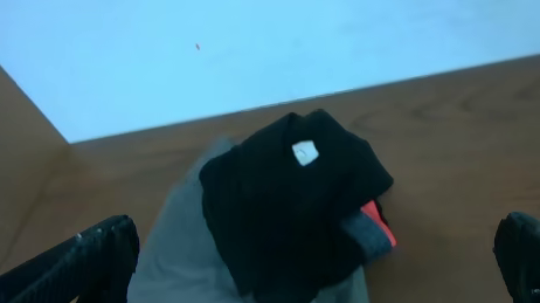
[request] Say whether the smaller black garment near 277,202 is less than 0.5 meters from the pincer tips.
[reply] yes
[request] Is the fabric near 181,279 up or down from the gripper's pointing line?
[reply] down
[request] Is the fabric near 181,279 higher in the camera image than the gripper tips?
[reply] no
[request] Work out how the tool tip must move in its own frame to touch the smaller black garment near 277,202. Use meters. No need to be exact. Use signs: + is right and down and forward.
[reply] (-0.05, 0.24, 0.28)
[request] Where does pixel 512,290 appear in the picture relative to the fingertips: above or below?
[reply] below
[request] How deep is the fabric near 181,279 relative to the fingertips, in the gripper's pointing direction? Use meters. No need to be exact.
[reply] 0.24
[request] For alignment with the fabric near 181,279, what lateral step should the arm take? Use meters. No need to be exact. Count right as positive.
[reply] -0.16
